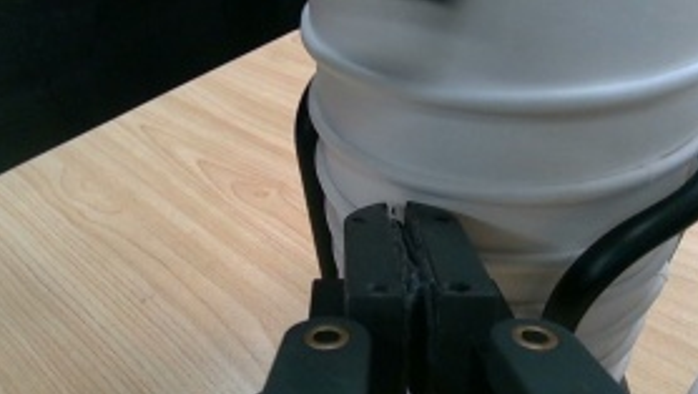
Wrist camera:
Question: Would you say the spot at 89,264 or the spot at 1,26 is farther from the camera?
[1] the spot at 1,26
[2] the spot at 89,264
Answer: [1] the spot at 1,26

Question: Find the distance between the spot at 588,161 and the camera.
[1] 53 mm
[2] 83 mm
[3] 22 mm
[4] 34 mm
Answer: [2] 83 mm

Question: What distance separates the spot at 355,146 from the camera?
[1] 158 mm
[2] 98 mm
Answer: [2] 98 mm

